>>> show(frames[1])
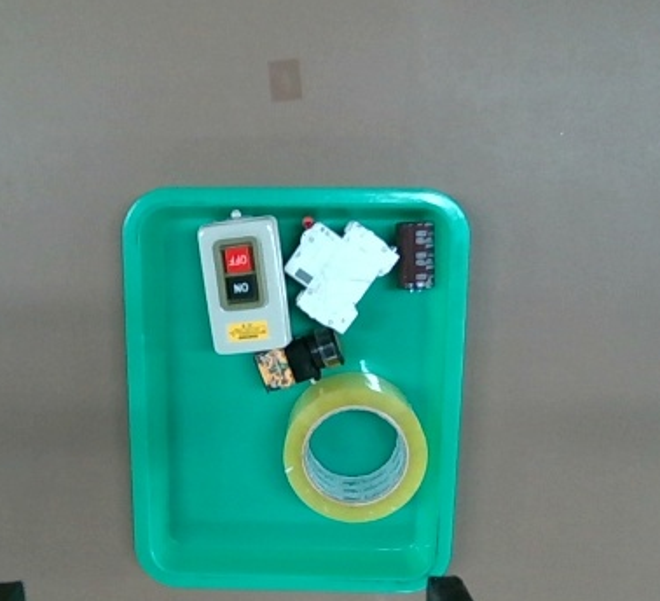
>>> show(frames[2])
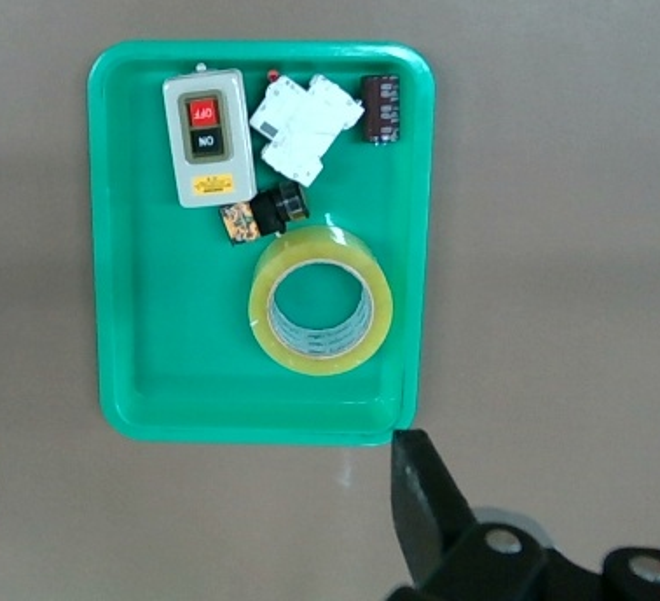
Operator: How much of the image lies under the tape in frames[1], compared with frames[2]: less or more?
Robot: Less.
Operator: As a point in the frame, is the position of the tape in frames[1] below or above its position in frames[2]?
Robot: Below.
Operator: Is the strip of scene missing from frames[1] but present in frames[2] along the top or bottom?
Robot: Bottom.
